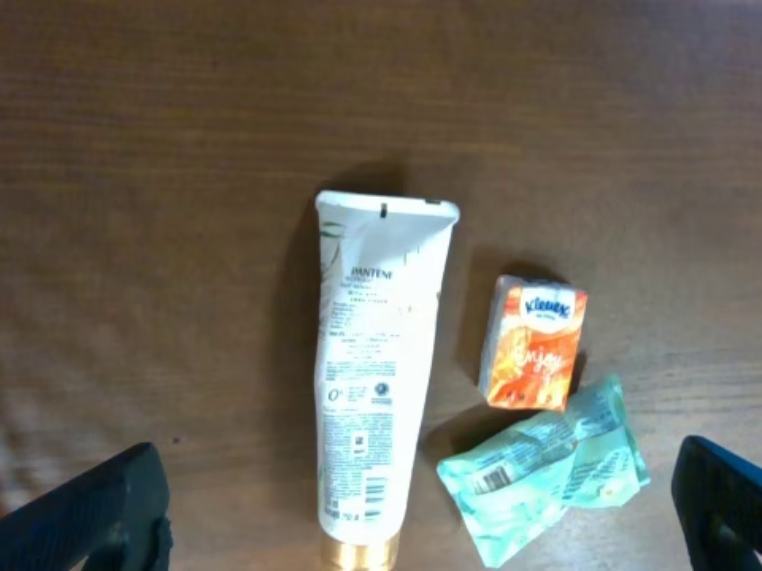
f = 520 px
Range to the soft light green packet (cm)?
31.1 cm
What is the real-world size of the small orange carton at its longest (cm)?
7.6 cm
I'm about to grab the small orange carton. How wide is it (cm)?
5.3 cm
